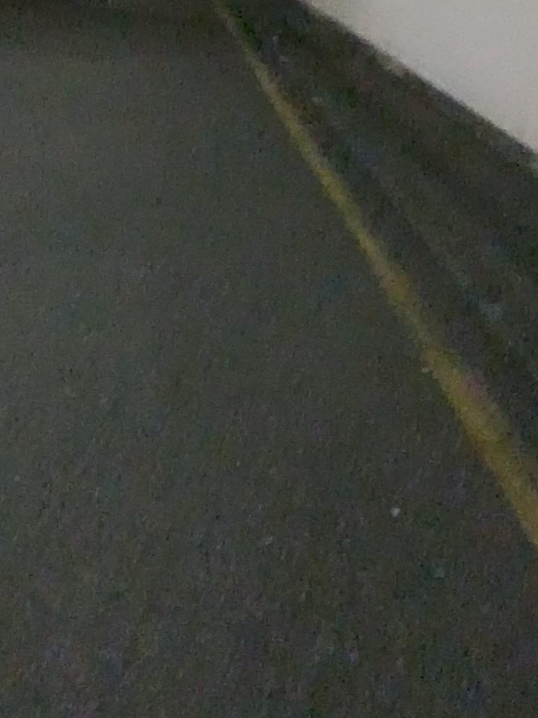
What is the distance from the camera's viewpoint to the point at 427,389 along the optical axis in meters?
3.58

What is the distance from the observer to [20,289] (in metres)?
4.27

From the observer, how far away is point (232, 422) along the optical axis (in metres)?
3.30

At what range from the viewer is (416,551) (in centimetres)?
270

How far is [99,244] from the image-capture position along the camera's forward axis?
4.80 metres

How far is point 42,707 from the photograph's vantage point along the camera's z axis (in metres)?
2.14

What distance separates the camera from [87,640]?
2.33 m

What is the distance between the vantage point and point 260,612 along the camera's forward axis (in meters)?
2.44

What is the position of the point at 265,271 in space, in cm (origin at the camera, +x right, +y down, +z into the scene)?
(-1, -33, 454)

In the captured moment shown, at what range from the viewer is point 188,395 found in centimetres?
347
